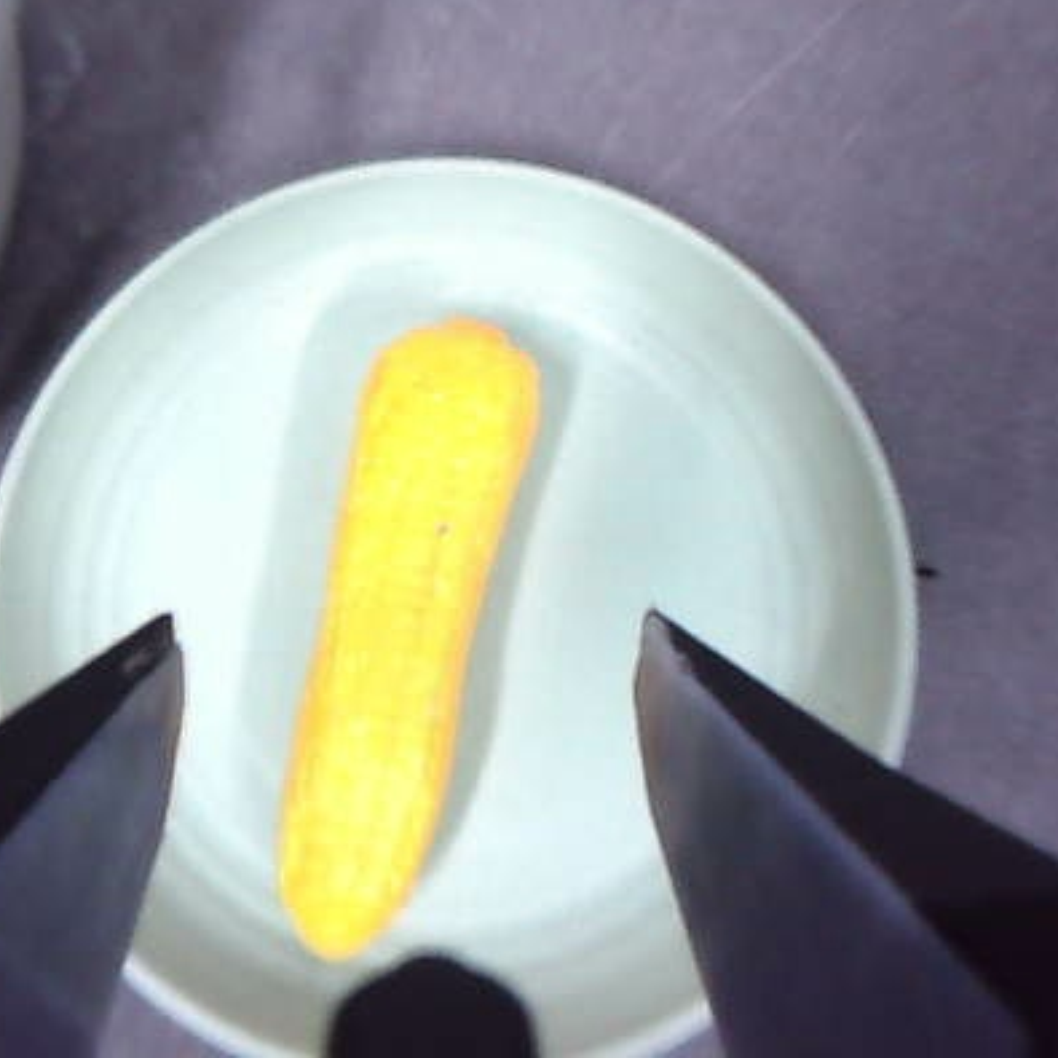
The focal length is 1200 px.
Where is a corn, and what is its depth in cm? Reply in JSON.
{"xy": [408, 617], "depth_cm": 24.2}
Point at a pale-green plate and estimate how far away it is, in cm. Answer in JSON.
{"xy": [743, 445], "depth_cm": 27.9}
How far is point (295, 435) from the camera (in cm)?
28.7
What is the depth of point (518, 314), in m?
0.290
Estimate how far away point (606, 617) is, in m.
0.277
